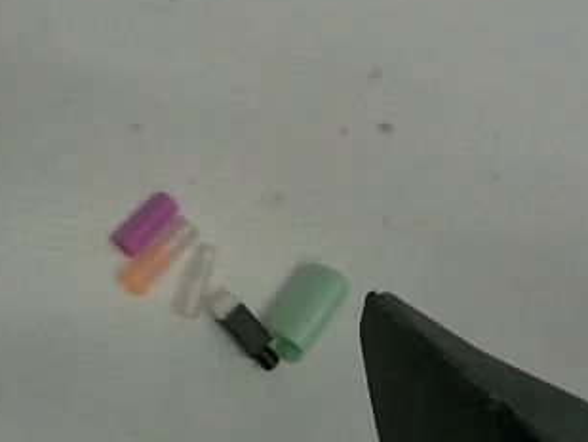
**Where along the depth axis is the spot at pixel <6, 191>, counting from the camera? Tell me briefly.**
The spot at pixel <6, 191> lies at roughly 29.9cm from the camera.

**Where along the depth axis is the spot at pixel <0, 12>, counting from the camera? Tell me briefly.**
The spot at pixel <0, 12> lies at roughly 30.1cm from the camera.

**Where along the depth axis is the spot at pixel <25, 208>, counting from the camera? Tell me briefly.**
The spot at pixel <25, 208> lies at roughly 30.2cm from the camera.

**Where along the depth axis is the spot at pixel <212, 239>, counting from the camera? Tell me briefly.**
The spot at pixel <212, 239> lies at roughly 33.7cm from the camera.

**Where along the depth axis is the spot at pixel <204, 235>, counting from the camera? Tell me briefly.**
The spot at pixel <204, 235> lies at roughly 33.5cm from the camera.

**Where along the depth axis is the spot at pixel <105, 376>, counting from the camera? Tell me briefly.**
The spot at pixel <105, 376> lies at roughly 31.3cm from the camera.

